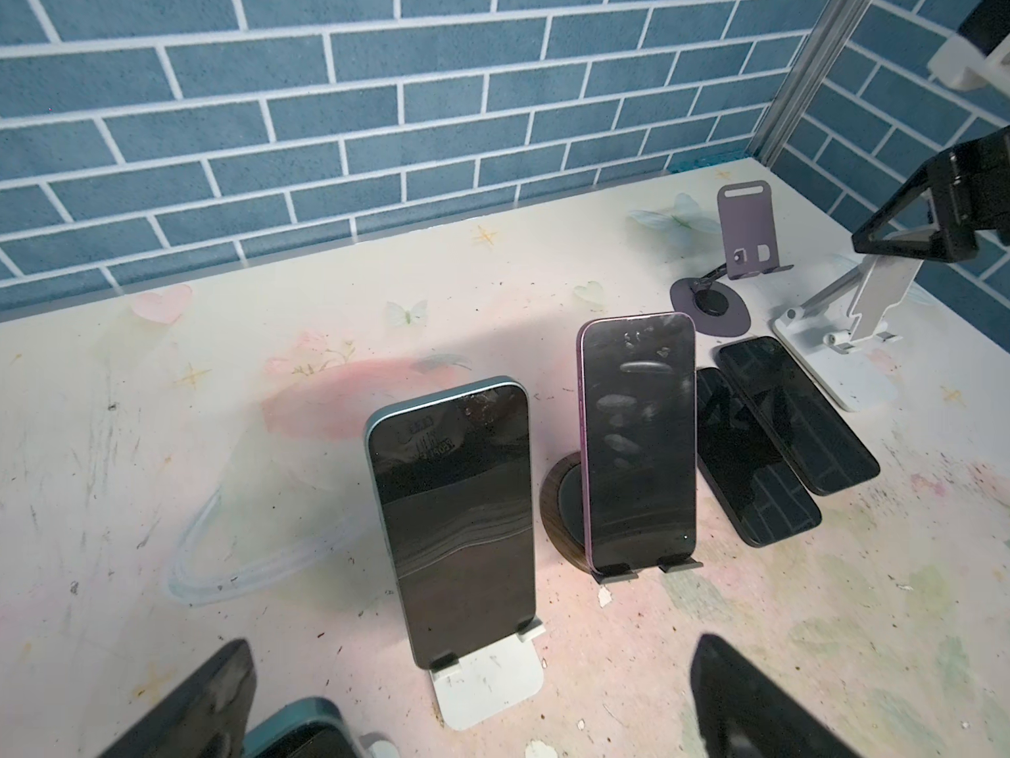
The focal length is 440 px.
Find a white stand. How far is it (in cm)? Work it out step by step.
Pixel: (486, 683)
Opposite edges: (438, 705), (539, 658)
Apparent span = √((539 − 438)² + (705 − 658)²) = 111 px
Actual span ≈ 6.5 cm
Distance = focal length × actual span / apparent span = 440 × 6.5 / 111 = 25.8 cm
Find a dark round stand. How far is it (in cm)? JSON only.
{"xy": [562, 508], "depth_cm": 32.1}
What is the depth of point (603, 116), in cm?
52.3
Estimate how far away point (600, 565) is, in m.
0.27
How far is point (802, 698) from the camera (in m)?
0.28
